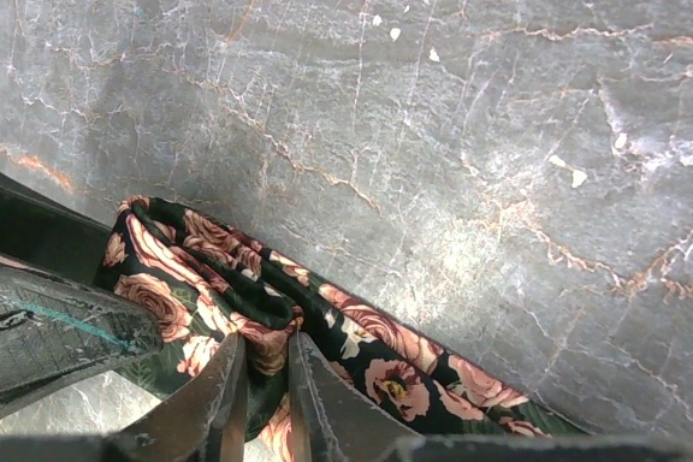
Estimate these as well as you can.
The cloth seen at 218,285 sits 2 centimetres from the gripper's fingertips.
